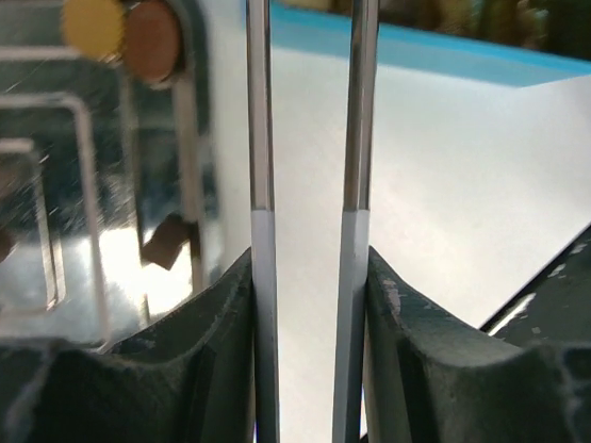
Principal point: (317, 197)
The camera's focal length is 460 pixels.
**Question:** Estimate the round brown disc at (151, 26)'s position minus the fingertip point, component-wise along the camera axes x right, y down, z forward, in cm.
**Answer:** (-7.6, -10.0, 6.7)

